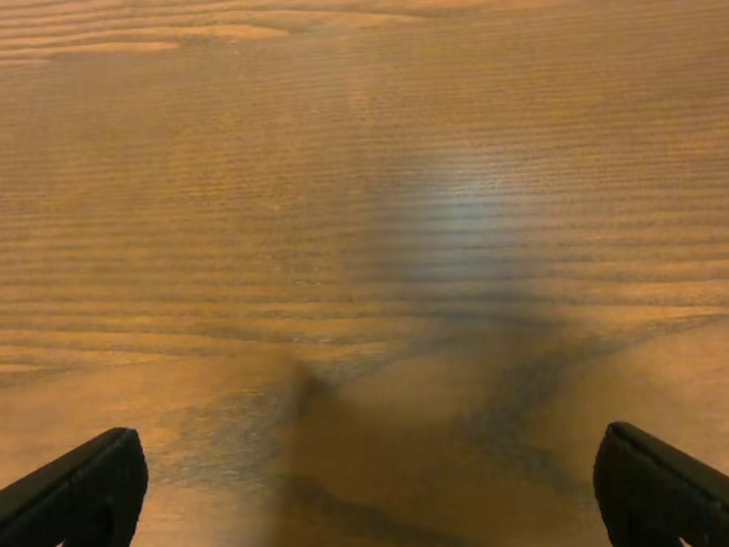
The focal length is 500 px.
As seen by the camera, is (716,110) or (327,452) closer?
(327,452)

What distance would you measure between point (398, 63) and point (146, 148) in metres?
0.133

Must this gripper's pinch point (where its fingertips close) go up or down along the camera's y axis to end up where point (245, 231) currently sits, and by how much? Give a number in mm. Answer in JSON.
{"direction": "up", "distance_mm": 52}

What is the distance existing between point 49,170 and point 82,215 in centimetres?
3.7

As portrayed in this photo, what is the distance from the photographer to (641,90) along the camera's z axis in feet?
0.757

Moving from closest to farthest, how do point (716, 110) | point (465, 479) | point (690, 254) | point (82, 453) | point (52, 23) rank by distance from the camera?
point (82, 453), point (465, 479), point (690, 254), point (716, 110), point (52, 23)

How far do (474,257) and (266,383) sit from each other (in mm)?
95

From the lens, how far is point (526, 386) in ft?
0.573

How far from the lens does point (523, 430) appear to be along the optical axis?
0.552ft

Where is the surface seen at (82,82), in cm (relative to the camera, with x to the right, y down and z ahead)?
(-15.4, -10.4, 26.6)

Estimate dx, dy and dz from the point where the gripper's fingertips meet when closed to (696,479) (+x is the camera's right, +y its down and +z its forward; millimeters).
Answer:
(49, -5, -26)

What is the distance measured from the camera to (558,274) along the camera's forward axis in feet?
0.632

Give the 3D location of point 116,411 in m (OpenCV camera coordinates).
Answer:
(-0.093, 0.051, 0.182)

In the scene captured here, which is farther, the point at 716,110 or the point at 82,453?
the point at 716,110

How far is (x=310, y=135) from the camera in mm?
235

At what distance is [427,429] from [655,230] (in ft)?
0.400

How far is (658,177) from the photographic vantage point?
209 mm

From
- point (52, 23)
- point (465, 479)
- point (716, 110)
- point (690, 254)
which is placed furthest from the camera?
point (52, 23)

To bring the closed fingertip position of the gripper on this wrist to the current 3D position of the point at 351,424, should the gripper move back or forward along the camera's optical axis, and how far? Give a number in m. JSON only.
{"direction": "forward", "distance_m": 0.079}

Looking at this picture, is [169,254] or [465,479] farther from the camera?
[169,254]

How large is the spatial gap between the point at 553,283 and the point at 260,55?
0.627 feet

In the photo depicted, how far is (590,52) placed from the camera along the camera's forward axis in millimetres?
245

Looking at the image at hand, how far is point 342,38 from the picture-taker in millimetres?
264

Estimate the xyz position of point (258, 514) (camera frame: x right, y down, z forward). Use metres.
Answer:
(-0.035, 0.080, 0.163)

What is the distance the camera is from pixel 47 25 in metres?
0.291

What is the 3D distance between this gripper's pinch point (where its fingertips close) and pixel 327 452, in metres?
0.081

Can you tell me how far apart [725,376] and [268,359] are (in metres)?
0.163
